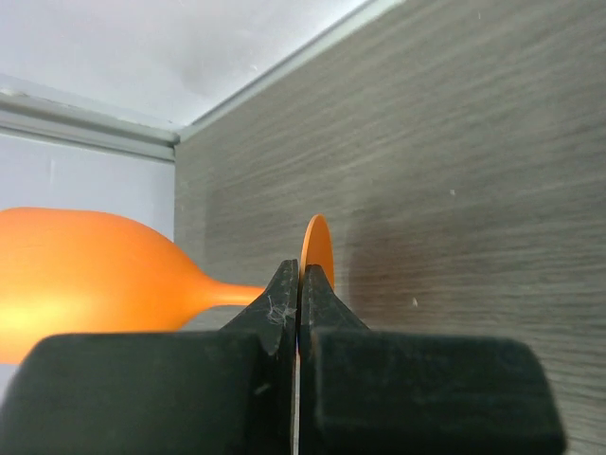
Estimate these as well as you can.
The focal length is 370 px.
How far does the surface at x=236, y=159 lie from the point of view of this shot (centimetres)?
30.0 centimetres
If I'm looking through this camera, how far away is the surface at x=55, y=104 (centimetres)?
34.4 centimetres
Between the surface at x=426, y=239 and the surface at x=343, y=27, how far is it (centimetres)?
14.2 centimetres
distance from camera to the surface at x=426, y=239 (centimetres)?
17.3 centimetres
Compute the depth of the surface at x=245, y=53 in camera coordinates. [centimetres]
27.5 centimetres
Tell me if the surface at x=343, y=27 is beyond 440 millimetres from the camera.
no
